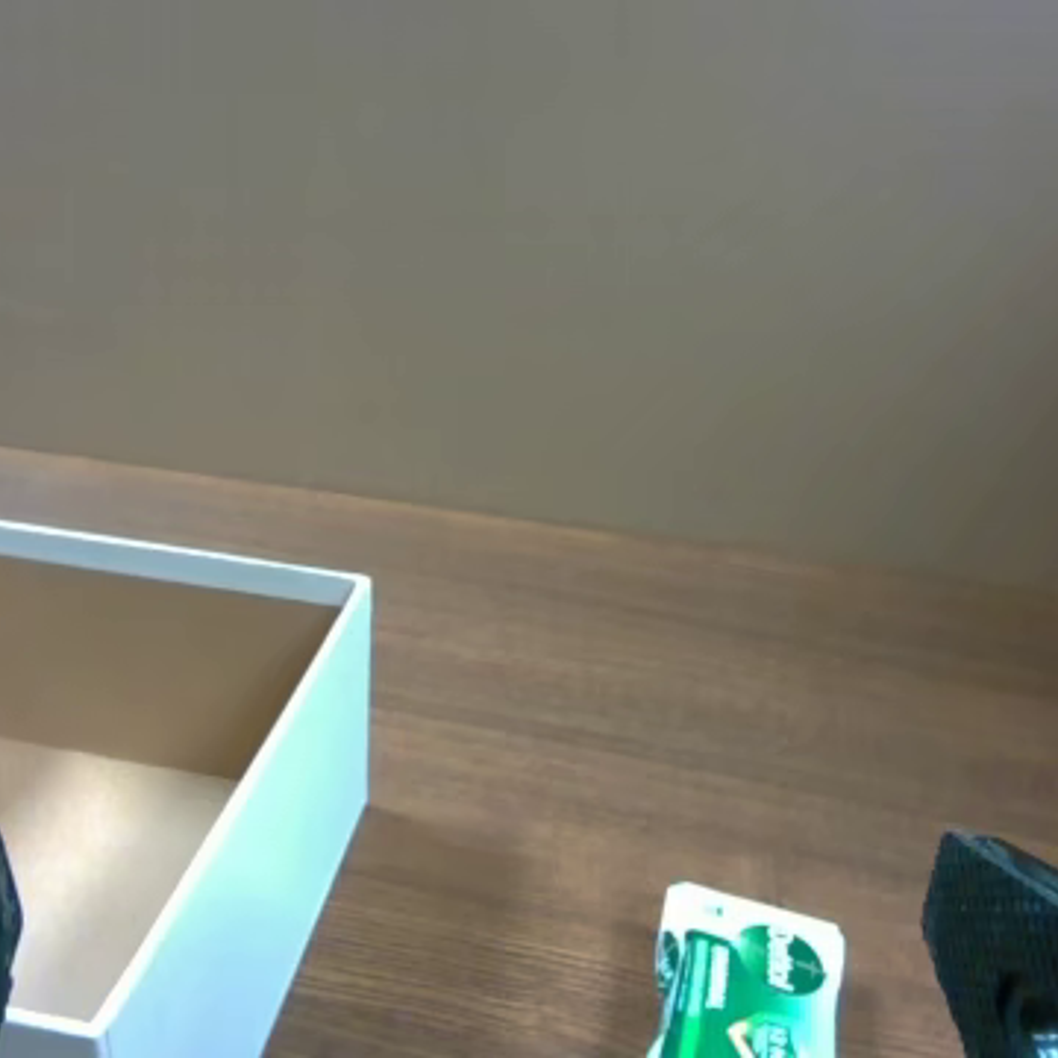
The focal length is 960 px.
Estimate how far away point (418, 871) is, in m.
0.349
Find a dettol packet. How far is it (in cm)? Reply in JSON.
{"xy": [747, 974], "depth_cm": 28.0}
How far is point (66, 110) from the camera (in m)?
0.578
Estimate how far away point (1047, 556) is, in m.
0.597
